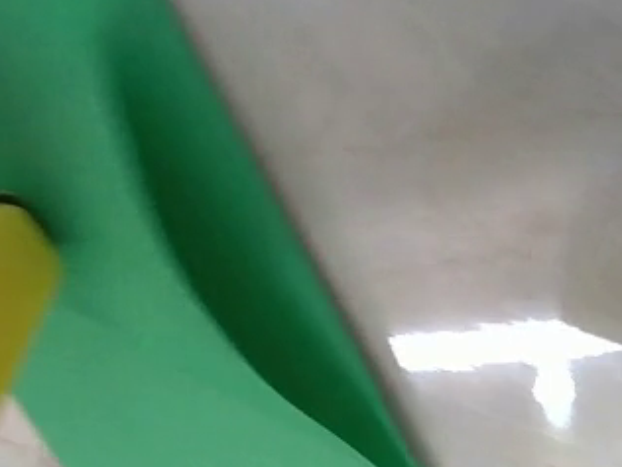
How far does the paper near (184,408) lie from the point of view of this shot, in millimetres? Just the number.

154

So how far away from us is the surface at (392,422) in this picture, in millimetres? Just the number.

133

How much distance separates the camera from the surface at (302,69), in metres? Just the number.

0.115

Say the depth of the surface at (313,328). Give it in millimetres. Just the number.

132

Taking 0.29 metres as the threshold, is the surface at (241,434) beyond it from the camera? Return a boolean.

False

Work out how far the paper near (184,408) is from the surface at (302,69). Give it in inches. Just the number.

3.0

